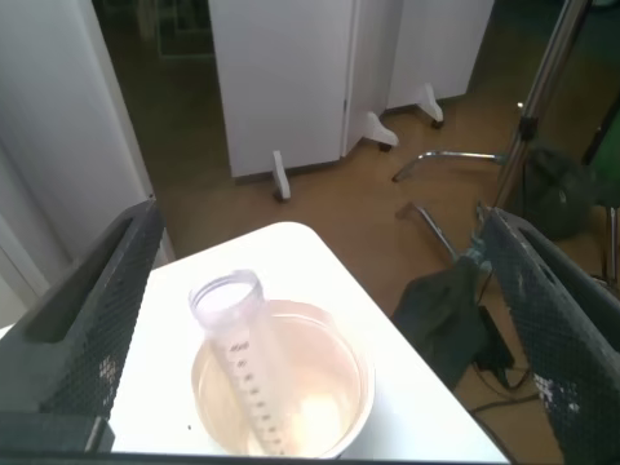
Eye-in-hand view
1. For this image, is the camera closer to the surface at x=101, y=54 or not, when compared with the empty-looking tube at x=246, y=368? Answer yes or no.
no
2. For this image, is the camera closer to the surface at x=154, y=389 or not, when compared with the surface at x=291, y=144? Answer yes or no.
yes
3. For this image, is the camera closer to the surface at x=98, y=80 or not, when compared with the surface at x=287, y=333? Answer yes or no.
no
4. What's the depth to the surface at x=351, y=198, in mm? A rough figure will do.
1442 mm
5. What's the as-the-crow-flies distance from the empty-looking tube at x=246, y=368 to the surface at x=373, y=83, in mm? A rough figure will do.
1497 mm
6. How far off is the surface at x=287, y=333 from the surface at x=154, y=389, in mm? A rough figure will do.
120 mm
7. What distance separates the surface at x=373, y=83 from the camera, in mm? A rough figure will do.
1522 mm
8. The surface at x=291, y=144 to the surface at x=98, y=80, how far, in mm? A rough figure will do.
760 mm
